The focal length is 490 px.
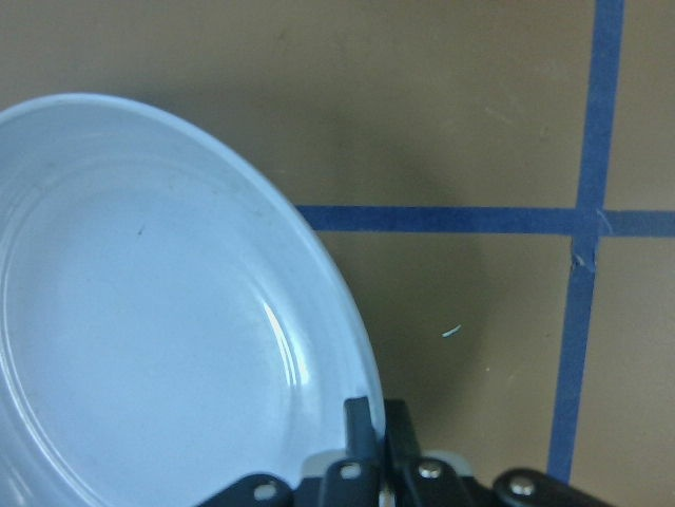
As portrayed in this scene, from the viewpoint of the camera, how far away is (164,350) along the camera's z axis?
0.191 m

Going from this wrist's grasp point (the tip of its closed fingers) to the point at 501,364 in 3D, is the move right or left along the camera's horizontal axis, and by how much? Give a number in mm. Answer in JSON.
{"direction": "right", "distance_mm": 53}

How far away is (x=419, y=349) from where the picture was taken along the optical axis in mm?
197

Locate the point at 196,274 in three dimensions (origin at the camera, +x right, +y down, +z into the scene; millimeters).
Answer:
(-53, 8, 182)

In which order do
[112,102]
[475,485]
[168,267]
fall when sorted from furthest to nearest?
[168,267] > [112,102] > [475,485]

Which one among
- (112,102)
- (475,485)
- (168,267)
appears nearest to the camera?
(475,485)

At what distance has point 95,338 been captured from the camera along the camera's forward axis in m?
0.194

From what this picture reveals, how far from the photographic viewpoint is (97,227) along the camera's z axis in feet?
0.598

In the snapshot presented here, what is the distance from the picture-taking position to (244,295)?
18.1 centimetres

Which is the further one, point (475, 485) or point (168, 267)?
point (168, 267)

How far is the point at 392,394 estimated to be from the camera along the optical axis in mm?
202

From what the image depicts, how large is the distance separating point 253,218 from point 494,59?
0.331 ft

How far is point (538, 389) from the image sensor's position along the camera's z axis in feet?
0.645

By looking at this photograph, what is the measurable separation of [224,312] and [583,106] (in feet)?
0.491

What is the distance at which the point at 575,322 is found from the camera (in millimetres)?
190

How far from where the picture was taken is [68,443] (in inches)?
8.05

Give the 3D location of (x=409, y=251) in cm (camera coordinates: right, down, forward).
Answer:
(2.7, -0.1, 18.9)

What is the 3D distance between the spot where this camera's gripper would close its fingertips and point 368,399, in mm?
15

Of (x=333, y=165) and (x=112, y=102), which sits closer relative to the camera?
(x=112, y=102)

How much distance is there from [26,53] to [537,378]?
235 mm

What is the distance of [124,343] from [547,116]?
0.591 feet

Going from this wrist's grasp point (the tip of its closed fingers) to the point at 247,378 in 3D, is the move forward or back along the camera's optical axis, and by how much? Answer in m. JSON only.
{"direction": "forward", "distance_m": 0.028}

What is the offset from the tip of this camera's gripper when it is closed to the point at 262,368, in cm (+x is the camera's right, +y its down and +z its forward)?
(-4.1, -1.4, 2.6)

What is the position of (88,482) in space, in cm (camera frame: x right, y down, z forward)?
(-10.6, 9.6, 20.5)

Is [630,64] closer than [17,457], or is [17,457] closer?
[630,64]

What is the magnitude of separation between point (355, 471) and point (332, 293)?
6.4cm
